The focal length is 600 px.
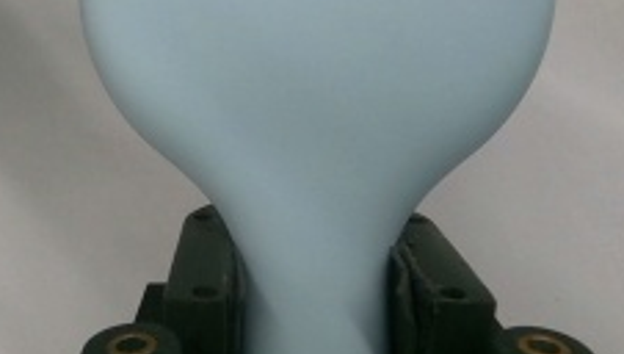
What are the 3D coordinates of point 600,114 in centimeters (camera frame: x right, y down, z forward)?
(9.8, -2.1, 21.9)

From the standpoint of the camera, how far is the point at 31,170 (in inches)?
7.96

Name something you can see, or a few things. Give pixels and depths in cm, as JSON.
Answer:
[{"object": "hairbrush", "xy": [313, 322], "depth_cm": 8.4}]

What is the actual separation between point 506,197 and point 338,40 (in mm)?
143

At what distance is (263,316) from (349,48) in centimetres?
3.9

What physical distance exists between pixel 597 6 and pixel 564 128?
0.06 meters

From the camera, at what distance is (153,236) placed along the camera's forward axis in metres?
0.19

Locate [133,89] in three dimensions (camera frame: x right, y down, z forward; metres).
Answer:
(-0.021, -0.010, 0.071)

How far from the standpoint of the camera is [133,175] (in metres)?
0.20

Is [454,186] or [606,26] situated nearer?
[454,186]

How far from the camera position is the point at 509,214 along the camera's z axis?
197mm

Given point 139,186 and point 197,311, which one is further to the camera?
point 139,186

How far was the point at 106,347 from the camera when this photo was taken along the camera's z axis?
2.60 inches

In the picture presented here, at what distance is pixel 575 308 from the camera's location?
0.18 meters

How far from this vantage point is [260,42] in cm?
7.1

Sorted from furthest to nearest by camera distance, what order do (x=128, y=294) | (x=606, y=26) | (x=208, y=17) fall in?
(x=606, y=26) → (x=128, y=294) → (x=208, y=17)

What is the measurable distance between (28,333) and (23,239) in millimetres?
33

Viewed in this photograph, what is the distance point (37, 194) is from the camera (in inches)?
7.75
